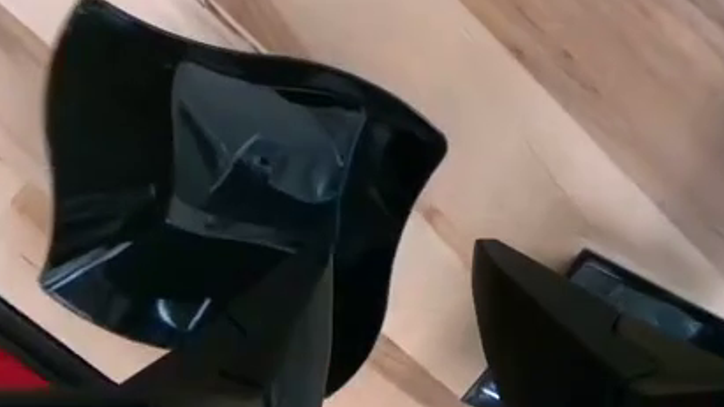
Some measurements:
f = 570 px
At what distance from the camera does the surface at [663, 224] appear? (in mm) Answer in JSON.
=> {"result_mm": 157}
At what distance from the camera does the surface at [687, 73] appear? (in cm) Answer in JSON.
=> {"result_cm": 13.9}
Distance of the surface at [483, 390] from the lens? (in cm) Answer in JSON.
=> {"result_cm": 17.3}
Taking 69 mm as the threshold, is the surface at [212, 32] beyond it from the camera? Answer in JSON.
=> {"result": true}
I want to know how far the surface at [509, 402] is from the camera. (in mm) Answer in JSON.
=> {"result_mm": 90}
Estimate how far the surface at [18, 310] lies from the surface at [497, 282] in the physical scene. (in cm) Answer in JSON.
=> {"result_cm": 18.9}
